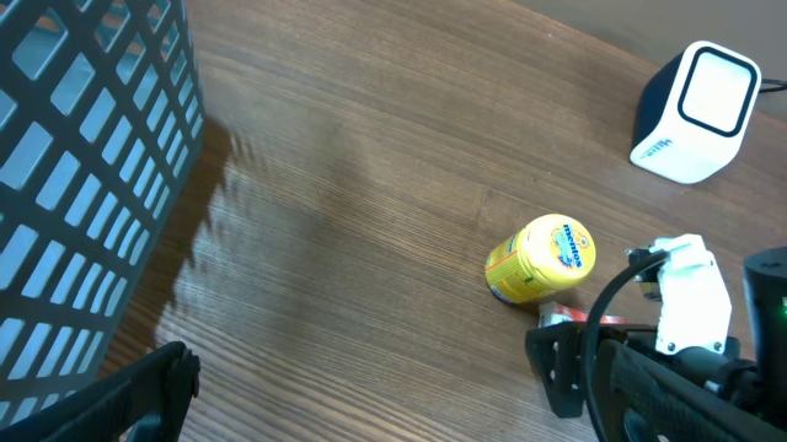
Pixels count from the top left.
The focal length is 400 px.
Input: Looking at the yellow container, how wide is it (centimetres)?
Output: About 5.3 cm across.
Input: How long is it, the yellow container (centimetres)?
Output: About 9.3 cm.
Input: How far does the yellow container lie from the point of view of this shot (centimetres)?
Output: Its depth is about 28.6 cm.
